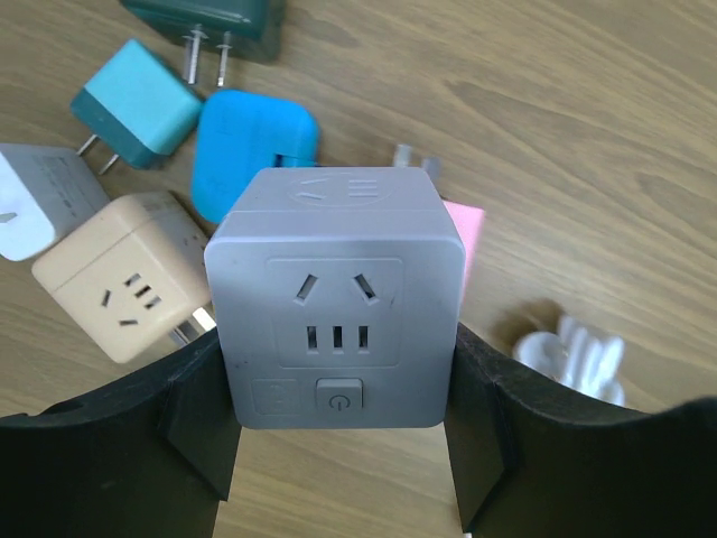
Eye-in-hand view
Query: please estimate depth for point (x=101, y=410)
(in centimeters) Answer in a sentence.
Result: Relative to the camera, point (x=101, y=410) sits at a depth of 7.1 centimeters.
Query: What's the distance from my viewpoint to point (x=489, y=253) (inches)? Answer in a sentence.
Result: Relative to the camera, point (x=489, y=253) sits at a depth of 10.0 inches.
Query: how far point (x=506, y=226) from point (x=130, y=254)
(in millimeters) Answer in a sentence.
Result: Measured point to point, point (x=506, y=226) and point (x=130, y=254) are 193 millimeters apart.
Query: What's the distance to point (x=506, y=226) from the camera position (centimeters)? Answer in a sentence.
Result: From the viewpoint of this photo, point (x=506, y=226) is 25.0 centimeters away.
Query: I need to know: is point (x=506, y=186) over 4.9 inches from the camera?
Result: yes
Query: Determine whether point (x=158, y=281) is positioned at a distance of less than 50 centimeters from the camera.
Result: yes
